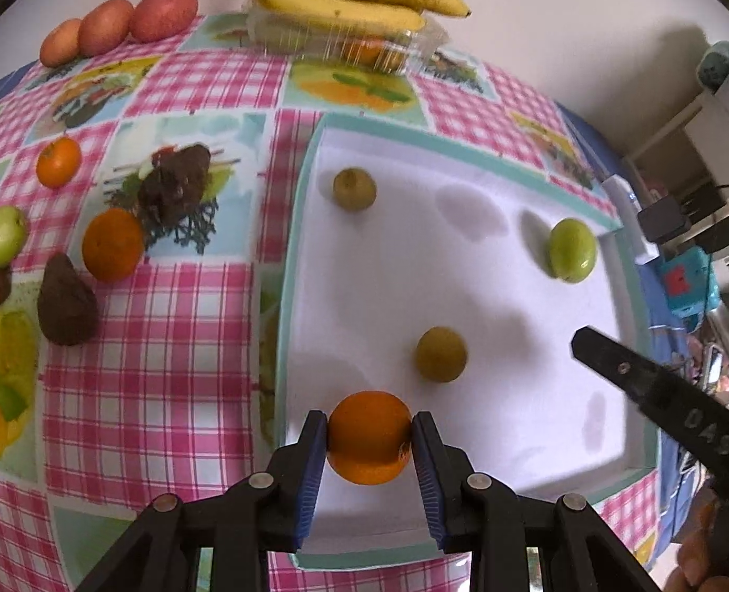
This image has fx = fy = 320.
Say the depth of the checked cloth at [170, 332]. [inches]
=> The camera is 5.2 inches from the checked cloth at [170, 332].
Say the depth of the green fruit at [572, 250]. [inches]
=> The camera is 7.5 inches from the green fruit at [572, 250].
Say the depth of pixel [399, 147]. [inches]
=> The camera is 7.6 inches from pixel [399, 147].
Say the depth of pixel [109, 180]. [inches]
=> The camera is 5.9 inches from pixel [109, 180].
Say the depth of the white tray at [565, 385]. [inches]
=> The camera is 7.2 inches from the white tray at [565, 385].
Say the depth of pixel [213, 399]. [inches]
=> The camera is 5.1 inches from pixel [213, 399].
